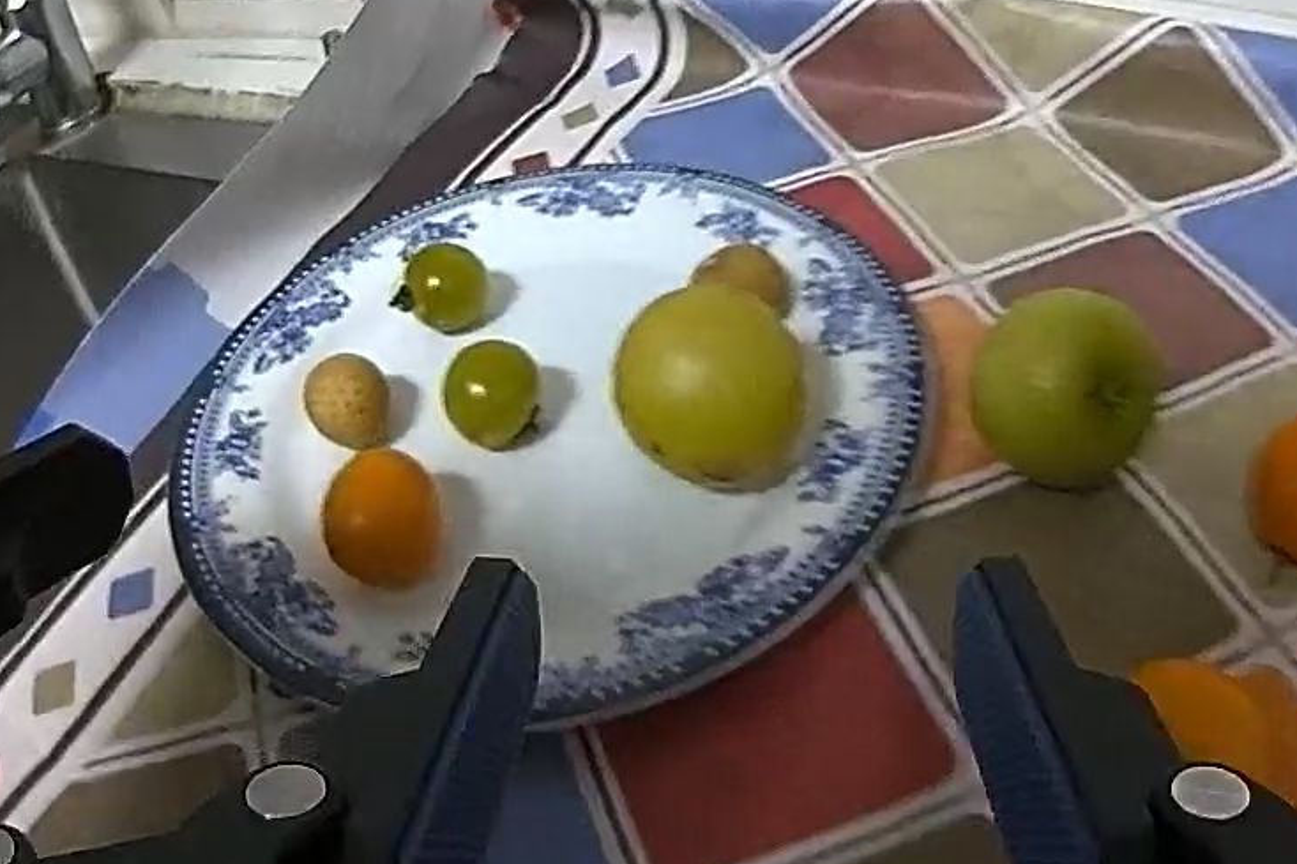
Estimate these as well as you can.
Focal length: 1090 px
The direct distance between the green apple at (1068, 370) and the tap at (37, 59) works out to 567 mm.
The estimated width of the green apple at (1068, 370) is 45 mm.
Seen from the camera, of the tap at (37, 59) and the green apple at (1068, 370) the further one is the tap.
